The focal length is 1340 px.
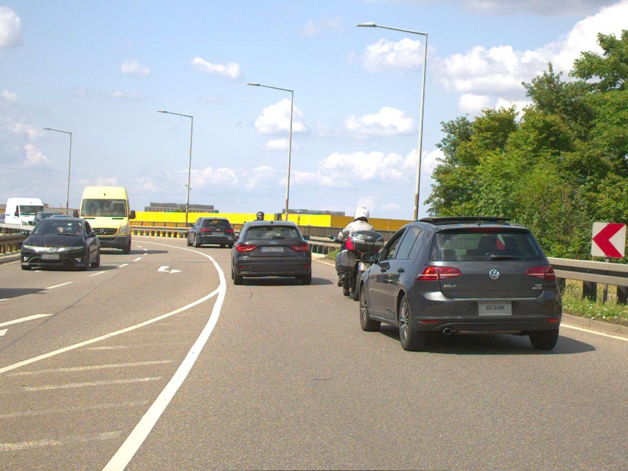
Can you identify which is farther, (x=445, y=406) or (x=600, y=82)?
(x=600, y=82)

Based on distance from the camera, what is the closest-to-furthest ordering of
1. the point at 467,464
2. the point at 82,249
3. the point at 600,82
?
1. the point at 467,464
2. the point at 82,249
3. the point at 600,82

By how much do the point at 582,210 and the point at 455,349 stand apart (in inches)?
873

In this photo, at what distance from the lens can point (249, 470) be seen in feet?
26.7

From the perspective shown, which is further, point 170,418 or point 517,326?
point 517,326

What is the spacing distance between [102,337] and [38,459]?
824 cm

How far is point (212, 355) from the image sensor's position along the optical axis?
1448cm

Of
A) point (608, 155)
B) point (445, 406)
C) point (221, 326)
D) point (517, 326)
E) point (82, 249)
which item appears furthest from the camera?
point (608, 155)

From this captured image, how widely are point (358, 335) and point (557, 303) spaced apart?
12.7ft

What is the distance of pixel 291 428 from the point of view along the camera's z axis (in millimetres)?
9552

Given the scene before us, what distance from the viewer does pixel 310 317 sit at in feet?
65.9

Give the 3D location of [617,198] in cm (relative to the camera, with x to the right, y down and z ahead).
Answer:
(845, -104, 3732)

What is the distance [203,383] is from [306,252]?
16.5 meters

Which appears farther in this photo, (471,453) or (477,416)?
(477,416)

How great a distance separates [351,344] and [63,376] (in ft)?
14.0

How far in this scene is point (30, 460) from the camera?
8.33m

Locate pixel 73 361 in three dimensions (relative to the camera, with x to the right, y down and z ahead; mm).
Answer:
(-2463, 1282, 13804)

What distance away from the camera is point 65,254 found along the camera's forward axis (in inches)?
1425

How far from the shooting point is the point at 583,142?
150ft

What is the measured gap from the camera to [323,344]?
1587 centimetres

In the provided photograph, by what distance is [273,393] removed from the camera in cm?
1147

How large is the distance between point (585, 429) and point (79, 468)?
147 inches

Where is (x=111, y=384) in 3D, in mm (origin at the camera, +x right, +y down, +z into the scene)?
(-1805, 1323, 12022)
